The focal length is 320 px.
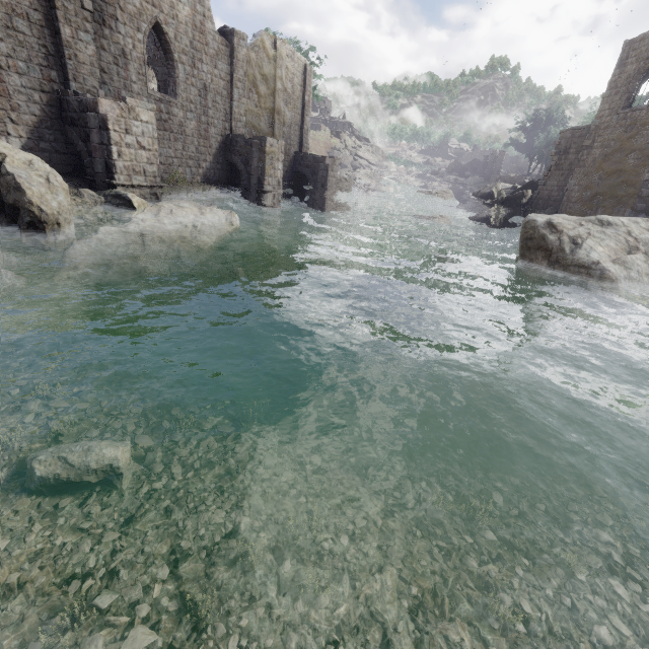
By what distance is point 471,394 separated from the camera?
23.4ft

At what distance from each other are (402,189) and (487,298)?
112 ft

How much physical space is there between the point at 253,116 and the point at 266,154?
4.96 m

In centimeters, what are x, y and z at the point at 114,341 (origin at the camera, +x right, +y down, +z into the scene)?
(-425, 34, 656)

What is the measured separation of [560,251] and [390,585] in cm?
1139

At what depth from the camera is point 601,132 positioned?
23328 mm

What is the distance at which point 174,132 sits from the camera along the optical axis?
1778cm

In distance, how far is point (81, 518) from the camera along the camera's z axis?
12.0ft

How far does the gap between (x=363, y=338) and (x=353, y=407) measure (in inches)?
112

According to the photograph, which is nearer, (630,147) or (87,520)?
(87,520)

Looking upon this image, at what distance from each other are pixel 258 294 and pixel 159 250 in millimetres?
3292

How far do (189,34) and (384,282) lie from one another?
55.7ft

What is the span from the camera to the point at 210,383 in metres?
6.11

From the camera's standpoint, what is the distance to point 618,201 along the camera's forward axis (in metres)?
21.8

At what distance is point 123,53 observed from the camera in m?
14.5

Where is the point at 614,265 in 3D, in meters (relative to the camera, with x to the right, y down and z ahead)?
(9.28, -1.90, 10.41)

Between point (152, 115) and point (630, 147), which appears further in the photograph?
point (630, 147)

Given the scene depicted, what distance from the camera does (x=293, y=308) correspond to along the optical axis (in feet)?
31.4

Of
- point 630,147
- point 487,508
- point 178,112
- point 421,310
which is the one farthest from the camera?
point 630,147

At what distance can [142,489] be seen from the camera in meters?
4.07

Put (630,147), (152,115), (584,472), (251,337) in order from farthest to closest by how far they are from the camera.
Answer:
(630,147) → (152,115) → (251,337) → (584,472)

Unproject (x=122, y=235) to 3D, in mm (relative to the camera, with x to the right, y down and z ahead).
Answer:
(-6166, -2704, 9891)
